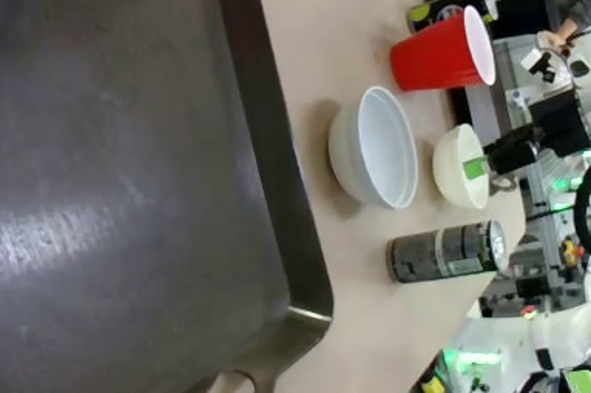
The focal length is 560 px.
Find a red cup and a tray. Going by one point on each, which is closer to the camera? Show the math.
Red cup: pixel (449, 56), depth: about 57.9 cm
Tray: pixel (110, 244), depth: about 28.9 cm
Depths: 28.9 < 57.9
Closer to the camera: tray
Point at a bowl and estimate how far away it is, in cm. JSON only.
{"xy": [394, 171], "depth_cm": 54.2}
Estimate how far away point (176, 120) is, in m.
0.351
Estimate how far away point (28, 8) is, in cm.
25.4
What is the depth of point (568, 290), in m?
2.555
